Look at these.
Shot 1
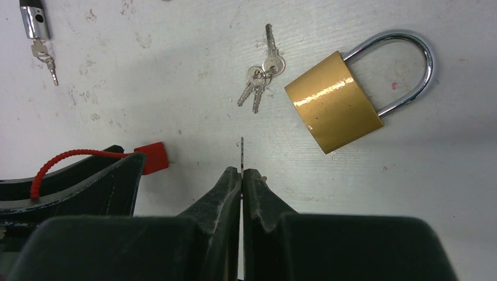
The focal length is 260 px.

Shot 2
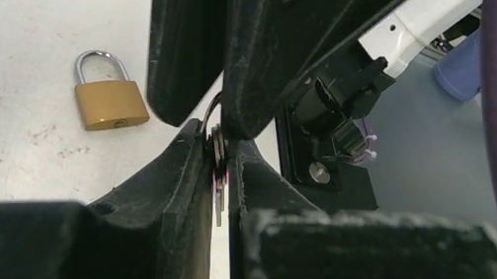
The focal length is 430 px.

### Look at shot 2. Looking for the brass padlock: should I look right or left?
left

